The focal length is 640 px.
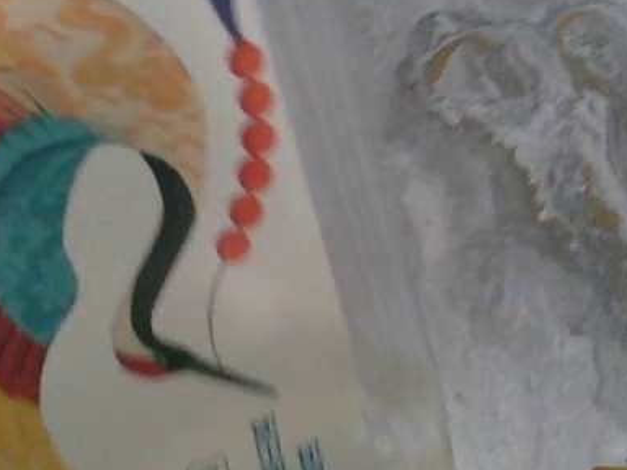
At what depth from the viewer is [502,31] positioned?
128 mm

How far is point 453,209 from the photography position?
128mm

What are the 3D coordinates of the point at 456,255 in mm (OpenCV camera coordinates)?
(28, 4, 128)

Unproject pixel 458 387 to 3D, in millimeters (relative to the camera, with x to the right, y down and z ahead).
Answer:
(29, 30, 129)

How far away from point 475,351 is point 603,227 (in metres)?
0.04

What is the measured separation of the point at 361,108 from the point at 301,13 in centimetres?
2.1

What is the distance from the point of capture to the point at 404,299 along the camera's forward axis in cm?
12.7

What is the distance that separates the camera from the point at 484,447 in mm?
131

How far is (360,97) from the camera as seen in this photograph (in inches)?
4.87

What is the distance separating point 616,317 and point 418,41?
0.224 feet

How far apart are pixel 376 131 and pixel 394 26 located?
20 millimetres

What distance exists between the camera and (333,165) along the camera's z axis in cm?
12.3

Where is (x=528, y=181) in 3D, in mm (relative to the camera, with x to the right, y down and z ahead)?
(42, -10, 130)

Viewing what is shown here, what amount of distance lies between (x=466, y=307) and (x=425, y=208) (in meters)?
0.02

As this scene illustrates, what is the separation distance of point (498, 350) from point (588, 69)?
58 millimetres

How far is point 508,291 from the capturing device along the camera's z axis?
13.1 centimetres

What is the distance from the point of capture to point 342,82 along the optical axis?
12.3cm

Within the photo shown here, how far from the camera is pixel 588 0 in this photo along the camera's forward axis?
13.1cm
